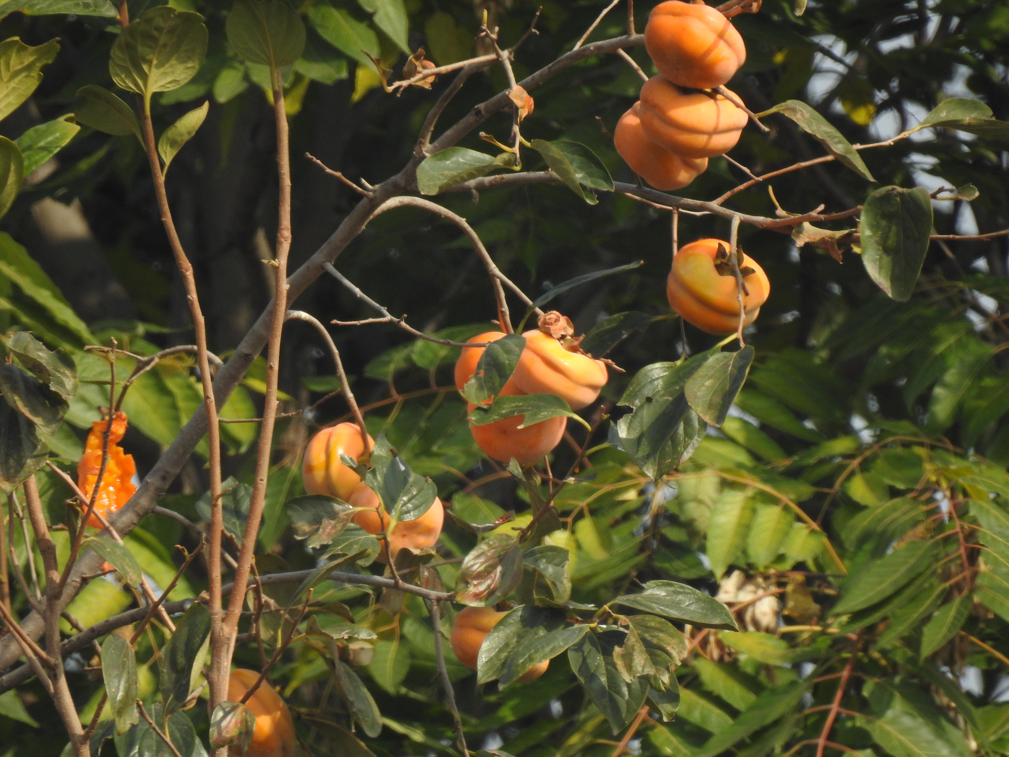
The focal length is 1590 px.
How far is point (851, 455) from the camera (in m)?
1.535
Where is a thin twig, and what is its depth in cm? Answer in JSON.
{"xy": [338, 370], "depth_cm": 102.4}
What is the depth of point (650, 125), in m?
0.987
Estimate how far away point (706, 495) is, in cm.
144.5
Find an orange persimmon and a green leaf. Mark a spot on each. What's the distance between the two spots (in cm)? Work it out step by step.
Orange persimmon: pixel (112, 472), depth ~ 111.5 cm
Green leaf: pixel (680, 605), depth ~ 93.6 cm
Gap in the image plane ~ 38.5 cm
Depth gap = 111.5 - 93.6 = 17.9 cm
Total distance = sqrt(gap in the image plane**2 + depth gap**2) = sqrt(38.5**2 + 17.9**2) = 42.5 cm
